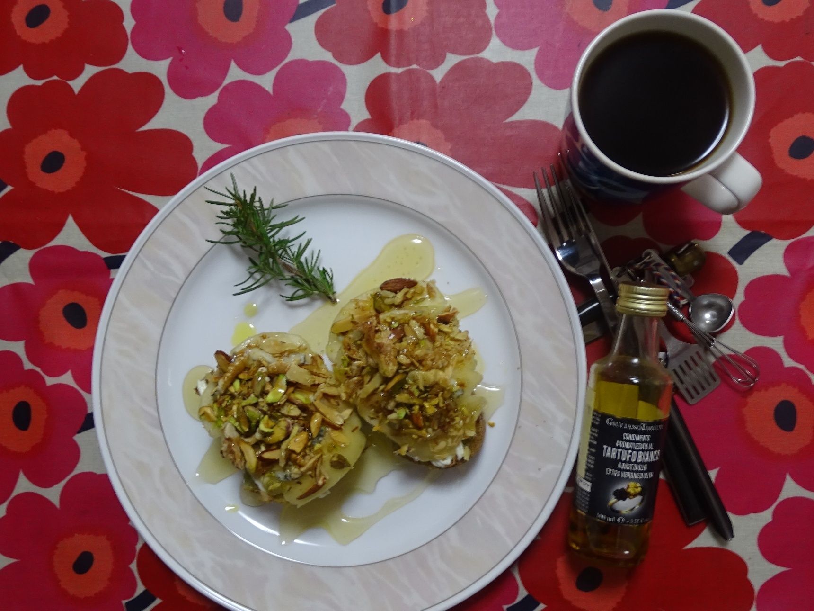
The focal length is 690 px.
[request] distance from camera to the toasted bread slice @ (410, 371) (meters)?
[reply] 0.354 meters
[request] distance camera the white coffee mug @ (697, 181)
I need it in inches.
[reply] 13.3 inches
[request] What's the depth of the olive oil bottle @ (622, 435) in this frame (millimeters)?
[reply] 350 millimeters
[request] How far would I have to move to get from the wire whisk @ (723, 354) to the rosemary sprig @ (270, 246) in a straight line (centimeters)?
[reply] 25.7 centimeters
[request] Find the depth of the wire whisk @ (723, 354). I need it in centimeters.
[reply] 38.5 centimeters
